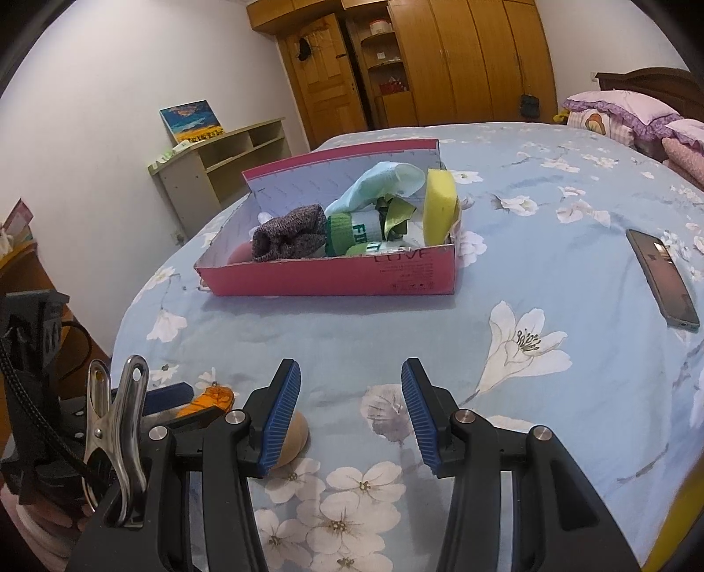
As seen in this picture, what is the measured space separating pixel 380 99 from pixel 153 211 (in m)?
2.607

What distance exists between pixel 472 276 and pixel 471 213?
0.110 meters

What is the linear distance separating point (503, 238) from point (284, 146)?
2243 mm

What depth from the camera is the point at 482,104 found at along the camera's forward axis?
2.015m

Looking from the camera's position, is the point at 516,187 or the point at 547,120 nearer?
the point at 516,187

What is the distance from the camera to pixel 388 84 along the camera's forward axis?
2373mm

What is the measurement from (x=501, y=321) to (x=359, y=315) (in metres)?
0.115

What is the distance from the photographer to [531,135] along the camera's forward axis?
27.41 inches

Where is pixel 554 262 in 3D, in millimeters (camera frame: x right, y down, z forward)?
(191, -31, 203)

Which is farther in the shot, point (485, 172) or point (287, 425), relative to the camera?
point (485, 172)

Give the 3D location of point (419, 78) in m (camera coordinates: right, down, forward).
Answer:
(0.671, -2.180, 2.009)

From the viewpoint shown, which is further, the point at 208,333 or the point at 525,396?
the point at 208,333

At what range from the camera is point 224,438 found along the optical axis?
0.065 m

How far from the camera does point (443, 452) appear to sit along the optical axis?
0.218 ft

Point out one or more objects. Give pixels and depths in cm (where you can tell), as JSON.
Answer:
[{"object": "low shelf", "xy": [220, 163], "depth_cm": 129.4}, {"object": "yellow sponge", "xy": [438, 207], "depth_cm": 22.4}, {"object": "dark phone", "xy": [665, 277]}]

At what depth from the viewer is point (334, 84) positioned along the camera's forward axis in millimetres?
2489

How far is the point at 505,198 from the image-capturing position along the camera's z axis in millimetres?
304

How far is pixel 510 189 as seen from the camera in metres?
0.329
